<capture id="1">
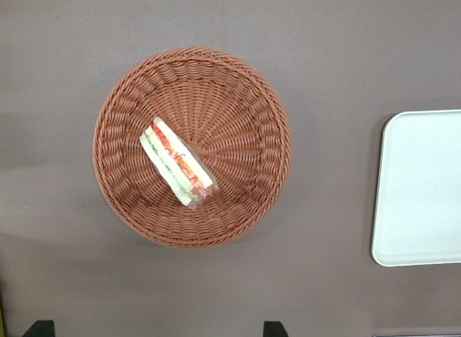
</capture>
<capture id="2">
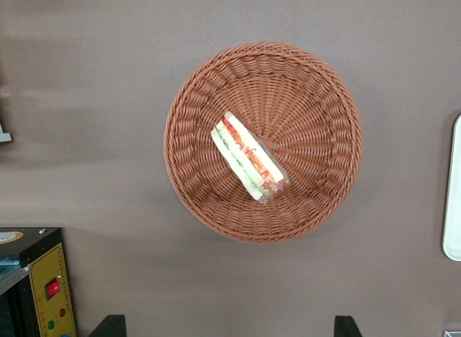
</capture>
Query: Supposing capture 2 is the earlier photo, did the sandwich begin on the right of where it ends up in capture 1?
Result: yes
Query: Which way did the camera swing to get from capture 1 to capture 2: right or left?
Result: left
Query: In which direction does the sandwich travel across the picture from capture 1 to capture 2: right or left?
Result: right
